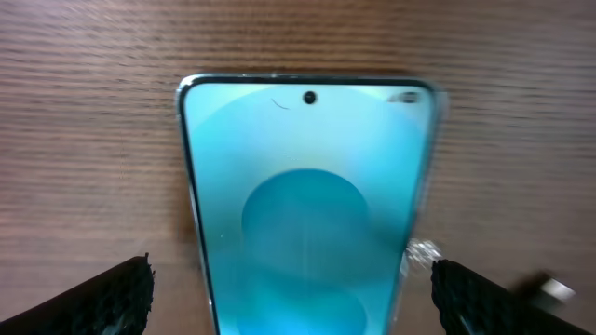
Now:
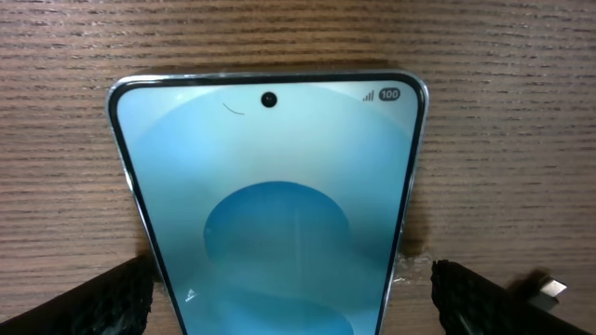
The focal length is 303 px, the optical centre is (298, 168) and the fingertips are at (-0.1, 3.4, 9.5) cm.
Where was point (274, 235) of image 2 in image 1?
[302, 218]
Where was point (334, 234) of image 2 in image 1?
[355, 219]
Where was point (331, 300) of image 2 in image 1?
[347, 281]
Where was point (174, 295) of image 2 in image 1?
[209, 270]
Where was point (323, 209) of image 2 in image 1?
[347, 195]
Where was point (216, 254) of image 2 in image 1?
[250, 233]
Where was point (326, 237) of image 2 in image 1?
[348, 222]
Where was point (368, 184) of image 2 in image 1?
[388, 176]
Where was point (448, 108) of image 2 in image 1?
[459, 114]
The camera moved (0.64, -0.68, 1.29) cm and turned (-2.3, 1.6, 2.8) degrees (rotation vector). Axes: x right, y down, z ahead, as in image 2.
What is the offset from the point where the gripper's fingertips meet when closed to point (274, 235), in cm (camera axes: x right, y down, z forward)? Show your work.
In image 1: (302, 218)
Lens distortion: small
With the camera's turn undone = (302, 218) rotated by (2.3, -1.6, -2.8) degrees = (296, 206)
Parallax in y = 206 - 235 = -29 px
Pixels from centre = 206 - 168 = 38 px
Depth = (focal length * move down - pixels from centre * move ahead) / parallax = (303 * (-0.68) - 38 * 1.29) / (-29) = (-206.04 - 49.02) / (-29) = -255.06 / (-29) = 8.8 cm
Right of the camera = (x - centre x) * depth / focal length = (274 - 298) * 8.8 / 303 = -0.7 cm
Down from the camera = (y - centre y) * depth / focal length = (235 - 168) * 8.8 / 303 = 1.9 cm
Offset = (right, down, depth) - fingertips = (-0.7, 1.9, 8.8) - (-0.1, 3.4, 9.5) = (-0.6, -1.5, -0.7) cm
Between the fingers? maybe
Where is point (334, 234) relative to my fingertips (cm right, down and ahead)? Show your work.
In image 1: (355, 219)
Lens distortion: small
With the camera's turn undone = (355, 219) rotated by (2.3, -1.6, -2.8) degrees = (348, 204)
Parallax in y = 204 - 234 = -30 px
Pixels from centre = 204 - 168 = 36 px
Depth = (focal length * move down - pixels from centre * move ahead) / parallax = (303 * (-0.68) - 36 * 1.29) / (-30) = (-206.04 - 46.44) / (-30) = -252.48 / (-30) = 8.4 cm
Right of the camera = (x - centre x) * depth / focal length = (334 - 298) * 8.4 / 303 = 1.0 cm
Down from the camera = (y - centre y) * depth / focal length = (234 - 168) * 8.4 / 303 = 1.8 cm
Offset = (right, down, depth) - fingertips = (1.0, 1.8, 8.4) - (-0.1, 3.4, 9.5) = (1.1, -1.6, -1.1) cm
Between the fingers? no
